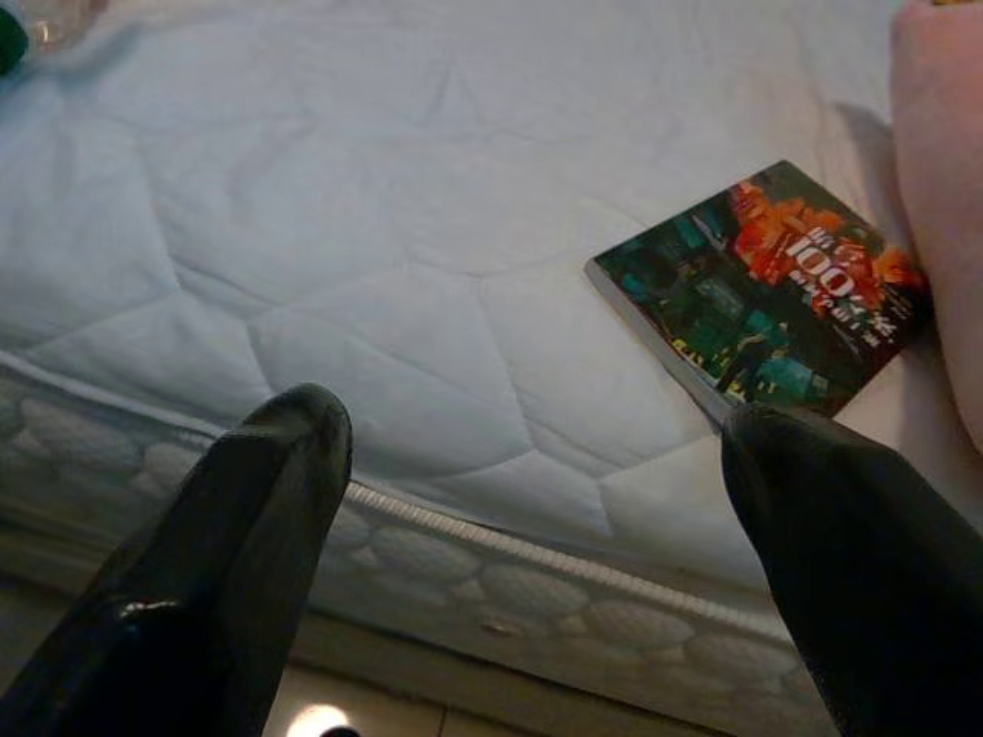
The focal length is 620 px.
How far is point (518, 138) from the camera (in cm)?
37.4
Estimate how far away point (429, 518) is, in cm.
33.2
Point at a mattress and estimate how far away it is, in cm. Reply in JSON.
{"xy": [357, 198], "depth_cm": 32.2}
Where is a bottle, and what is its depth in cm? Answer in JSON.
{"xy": [36, 26], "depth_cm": 32.1}
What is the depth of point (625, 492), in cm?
30.4
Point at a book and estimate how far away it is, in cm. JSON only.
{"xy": [765, 295], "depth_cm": 33.5}
